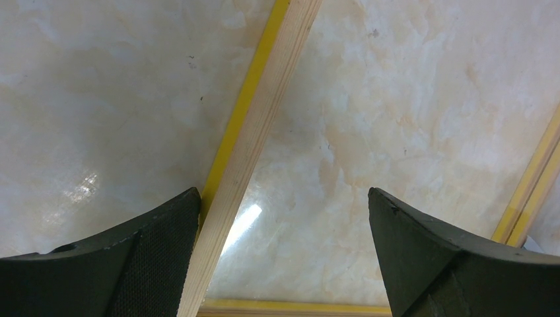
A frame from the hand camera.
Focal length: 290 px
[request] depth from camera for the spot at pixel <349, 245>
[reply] Around 8.5 in
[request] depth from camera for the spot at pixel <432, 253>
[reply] Around 3.3 in
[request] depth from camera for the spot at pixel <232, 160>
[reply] Around 5.8 in
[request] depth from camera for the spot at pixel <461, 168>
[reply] Around 9.9 in
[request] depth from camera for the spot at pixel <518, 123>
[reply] Around 10.7 in
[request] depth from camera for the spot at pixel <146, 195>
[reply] Around 5.6 in
